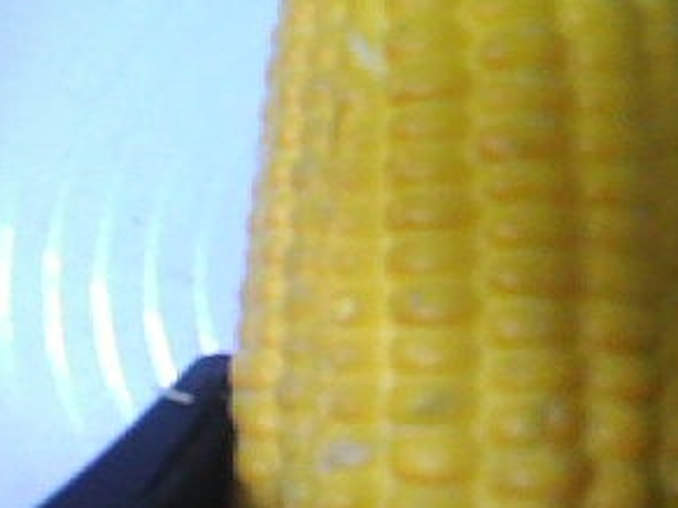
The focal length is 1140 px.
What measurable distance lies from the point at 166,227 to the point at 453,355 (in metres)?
0.078

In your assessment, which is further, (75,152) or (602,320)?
(75,152)

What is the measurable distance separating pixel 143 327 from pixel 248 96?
34 mm

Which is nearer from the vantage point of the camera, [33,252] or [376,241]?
[376,241]

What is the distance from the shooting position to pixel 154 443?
0.317 feet

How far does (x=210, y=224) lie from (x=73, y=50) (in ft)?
0.103

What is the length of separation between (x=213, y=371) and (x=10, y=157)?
66 millimetres

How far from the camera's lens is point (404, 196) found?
0.307ft

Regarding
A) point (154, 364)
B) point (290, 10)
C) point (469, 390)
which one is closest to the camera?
point (469, 390)

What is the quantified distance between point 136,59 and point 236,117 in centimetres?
1.6

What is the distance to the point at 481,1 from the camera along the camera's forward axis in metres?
0.096

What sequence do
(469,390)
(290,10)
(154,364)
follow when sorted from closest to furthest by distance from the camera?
1. (469,390)
2. (290,10)
3. (154,364)

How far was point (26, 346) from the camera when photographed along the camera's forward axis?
0.162 metres

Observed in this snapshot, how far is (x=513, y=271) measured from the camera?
0.090 m

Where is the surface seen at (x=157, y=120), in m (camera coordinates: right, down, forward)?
(-0.025, -0.019, 0.161)

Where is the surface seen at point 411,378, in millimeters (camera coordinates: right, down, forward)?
(6, 10, 90)

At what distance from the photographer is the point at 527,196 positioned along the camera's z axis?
0.301 ft

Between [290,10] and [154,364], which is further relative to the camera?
[154,364]

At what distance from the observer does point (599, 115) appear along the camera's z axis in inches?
3.70

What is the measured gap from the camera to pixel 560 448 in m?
0.087

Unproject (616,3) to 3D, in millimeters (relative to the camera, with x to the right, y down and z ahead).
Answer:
(24, -22, 97)

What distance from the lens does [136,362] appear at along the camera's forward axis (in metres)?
0.160
